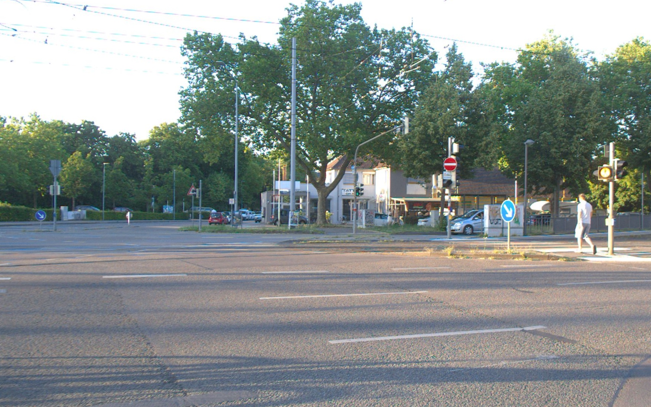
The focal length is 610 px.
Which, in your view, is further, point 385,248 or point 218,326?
point 385,248

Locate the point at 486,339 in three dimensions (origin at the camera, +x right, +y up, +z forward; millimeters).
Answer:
(1668, -1341, 6230)

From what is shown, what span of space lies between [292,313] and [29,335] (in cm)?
284

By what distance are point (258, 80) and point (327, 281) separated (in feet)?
115

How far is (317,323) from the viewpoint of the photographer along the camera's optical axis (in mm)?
6851

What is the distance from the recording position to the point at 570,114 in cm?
4602

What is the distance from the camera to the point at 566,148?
4368 centimetres

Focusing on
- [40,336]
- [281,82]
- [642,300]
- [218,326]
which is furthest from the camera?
[281,82]

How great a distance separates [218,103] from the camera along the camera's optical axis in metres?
45.5

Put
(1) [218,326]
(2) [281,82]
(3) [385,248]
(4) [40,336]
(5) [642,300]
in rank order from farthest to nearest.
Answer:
1. (2) [281,82]
2. (3) [385,248]
3. (5) [642,300]
4. (1) [218,326]
5. (4) [40,336]

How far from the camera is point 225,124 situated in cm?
4978

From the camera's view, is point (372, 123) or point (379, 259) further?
point (372, 123)

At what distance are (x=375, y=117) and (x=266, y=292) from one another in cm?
4667

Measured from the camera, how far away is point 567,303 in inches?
331

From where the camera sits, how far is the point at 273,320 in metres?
7.10

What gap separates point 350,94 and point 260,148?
1135 centimetres

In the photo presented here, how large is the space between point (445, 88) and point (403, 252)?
86.9 ft

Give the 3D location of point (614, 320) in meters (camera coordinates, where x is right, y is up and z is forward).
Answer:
(3.54, -1.37, 7.32)

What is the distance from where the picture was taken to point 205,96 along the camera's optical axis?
142 feet

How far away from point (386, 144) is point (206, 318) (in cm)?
4047

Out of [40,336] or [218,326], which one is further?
[218,326]

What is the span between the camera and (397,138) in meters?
46.7

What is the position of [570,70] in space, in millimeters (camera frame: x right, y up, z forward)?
(18048, 9349, 44143)
